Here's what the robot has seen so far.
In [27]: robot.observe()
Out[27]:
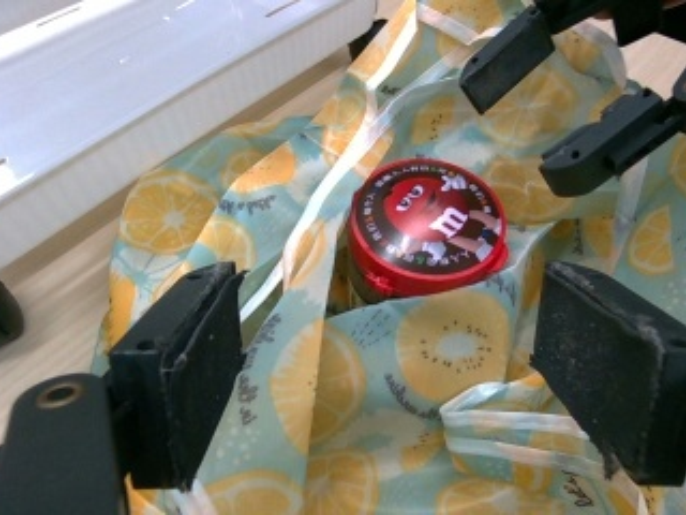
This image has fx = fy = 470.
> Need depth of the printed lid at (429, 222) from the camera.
~7.4 inches
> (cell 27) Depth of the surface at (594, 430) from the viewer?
~3.1 inches
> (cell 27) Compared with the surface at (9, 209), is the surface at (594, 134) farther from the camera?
no
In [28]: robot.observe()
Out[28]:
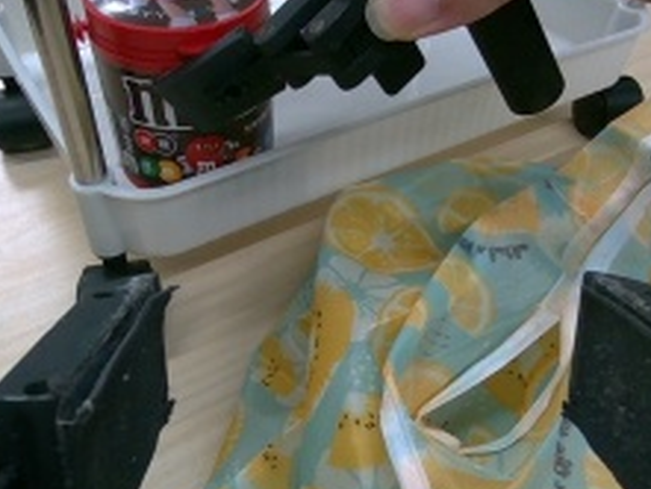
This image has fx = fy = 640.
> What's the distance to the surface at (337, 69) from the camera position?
~7.2 inches
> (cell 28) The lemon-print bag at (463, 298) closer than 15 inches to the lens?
yes
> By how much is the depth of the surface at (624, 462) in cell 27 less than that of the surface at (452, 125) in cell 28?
9.4 inches
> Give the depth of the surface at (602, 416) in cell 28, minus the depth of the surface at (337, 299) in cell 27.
-4.2 inches
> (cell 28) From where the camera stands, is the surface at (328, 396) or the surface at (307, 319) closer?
the surface at (328, 396)
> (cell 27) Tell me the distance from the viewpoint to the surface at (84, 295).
~10.1 inches
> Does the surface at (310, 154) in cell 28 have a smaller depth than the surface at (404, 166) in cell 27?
no
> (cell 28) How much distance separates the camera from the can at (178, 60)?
~8.3 inches
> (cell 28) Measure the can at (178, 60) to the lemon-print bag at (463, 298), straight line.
~4.9 inches
